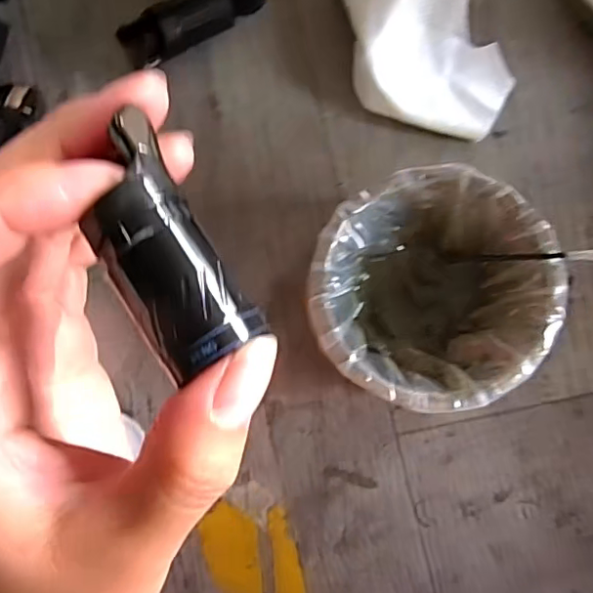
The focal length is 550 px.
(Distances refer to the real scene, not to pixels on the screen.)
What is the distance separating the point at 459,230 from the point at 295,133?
0.087m

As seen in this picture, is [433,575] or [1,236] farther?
[433,575]

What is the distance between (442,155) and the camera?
0.257 meters

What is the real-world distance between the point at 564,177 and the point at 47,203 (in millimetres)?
226

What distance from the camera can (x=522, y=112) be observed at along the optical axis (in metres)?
0.258

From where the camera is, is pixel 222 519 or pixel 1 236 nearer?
pixel 1 236

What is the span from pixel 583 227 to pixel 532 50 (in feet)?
0.269

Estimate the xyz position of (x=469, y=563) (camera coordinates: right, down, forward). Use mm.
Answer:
(71, 112, 244)

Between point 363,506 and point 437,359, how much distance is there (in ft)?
0.255

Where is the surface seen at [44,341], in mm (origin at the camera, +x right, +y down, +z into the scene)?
(-69, 12, 143)

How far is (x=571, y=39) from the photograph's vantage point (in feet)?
0.845

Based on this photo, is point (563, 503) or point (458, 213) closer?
point (458, 213)

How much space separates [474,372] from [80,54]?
0.740 feet

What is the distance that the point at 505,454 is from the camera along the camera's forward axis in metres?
0.247

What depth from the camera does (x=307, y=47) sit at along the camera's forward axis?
0.254 meters

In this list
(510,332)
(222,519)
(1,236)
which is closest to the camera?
(1,236)

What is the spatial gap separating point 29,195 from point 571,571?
0.255 m

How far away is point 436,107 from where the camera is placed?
0.816ft

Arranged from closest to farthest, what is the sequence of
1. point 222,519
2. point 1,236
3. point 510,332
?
point 1,236
point 510,332
point 222,519

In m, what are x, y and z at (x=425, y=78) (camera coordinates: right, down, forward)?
(0.055, -0.096, 0.249)

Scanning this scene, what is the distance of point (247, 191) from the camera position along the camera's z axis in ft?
0.827

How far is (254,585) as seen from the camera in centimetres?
24.0

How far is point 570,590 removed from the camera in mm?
244
